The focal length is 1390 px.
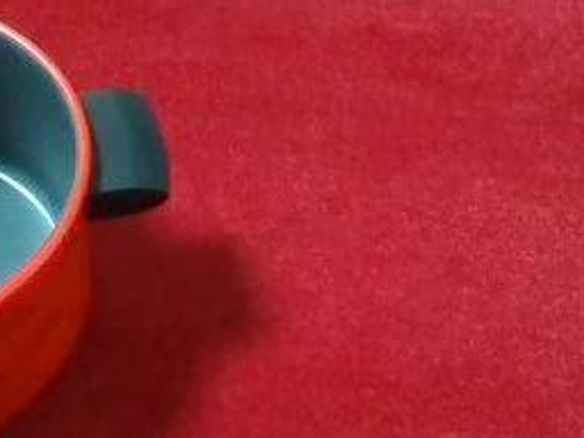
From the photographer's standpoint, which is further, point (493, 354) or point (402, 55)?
point (402, 55)

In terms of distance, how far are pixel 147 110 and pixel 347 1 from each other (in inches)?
5.99

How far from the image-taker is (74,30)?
21.51 inches

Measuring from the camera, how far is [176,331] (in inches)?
18.13

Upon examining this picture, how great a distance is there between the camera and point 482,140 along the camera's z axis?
52.4cm

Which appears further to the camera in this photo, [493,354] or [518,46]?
[518,46]

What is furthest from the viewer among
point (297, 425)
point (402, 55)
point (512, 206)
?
point (402, 55)

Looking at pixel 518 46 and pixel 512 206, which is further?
pixel 518 46

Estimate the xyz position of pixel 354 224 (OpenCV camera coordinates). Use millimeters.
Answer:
(22, 2, 494)

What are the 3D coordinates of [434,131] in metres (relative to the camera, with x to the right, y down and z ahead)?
(0.054, -0.033, 0.526)

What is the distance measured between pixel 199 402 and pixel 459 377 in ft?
0.28

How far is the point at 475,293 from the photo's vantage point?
479 millimetres

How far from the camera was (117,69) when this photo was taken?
0.53 metres

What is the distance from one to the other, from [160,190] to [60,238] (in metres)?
0.04

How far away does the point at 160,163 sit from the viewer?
429 millimetres

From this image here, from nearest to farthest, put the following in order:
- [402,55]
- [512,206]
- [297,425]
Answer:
[297,425] → [512,206] → [402,55]

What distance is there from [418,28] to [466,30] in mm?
20

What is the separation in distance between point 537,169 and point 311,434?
0.470ft

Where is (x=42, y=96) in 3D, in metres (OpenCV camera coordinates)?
(-0.080, -0.039, 0.447)

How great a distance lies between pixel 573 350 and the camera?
0.47 m

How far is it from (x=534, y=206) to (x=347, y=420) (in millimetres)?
116

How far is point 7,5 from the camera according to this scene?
0.55m

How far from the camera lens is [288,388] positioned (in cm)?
45.0
